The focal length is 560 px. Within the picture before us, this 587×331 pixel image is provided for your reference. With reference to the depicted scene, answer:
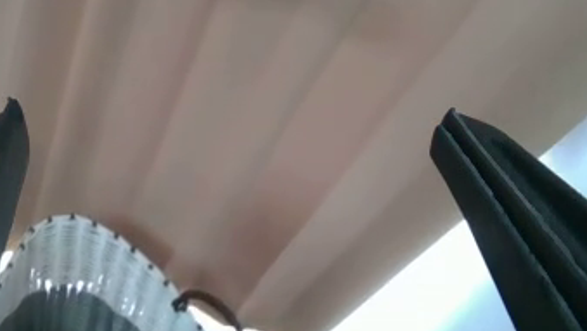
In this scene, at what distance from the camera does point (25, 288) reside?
0.755 meters

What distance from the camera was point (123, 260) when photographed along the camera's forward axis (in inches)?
30.83

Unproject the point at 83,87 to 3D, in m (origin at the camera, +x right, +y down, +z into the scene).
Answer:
(-0.290, -0.108, 0.749)

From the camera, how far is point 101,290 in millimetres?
825

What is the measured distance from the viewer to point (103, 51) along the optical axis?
70.8 cm

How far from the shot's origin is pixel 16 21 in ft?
2.163

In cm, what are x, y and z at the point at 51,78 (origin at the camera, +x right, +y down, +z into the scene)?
(-33.2, -11.9, 73.3)

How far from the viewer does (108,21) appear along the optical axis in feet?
2.220

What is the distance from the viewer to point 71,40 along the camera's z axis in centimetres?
69.1

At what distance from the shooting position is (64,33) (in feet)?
2.238

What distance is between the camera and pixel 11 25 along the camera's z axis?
66.1cm

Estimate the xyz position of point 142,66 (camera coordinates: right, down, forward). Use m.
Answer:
(-0.201, -0.132, 0.734)
